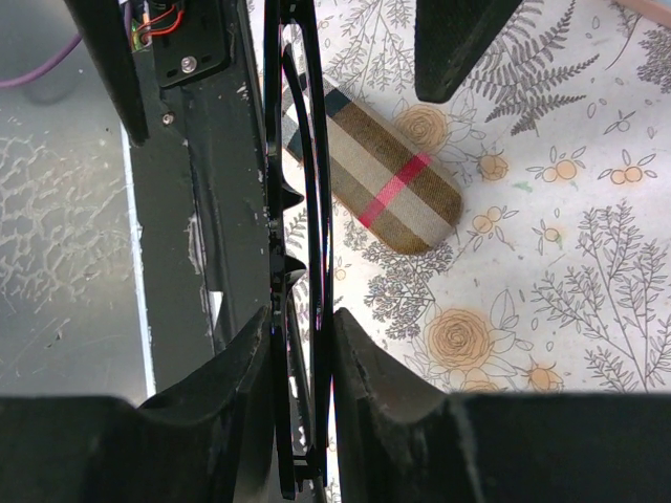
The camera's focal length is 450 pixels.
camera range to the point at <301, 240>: 34.0cm
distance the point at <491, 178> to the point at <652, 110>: 10.0cm
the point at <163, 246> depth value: 37.1cm
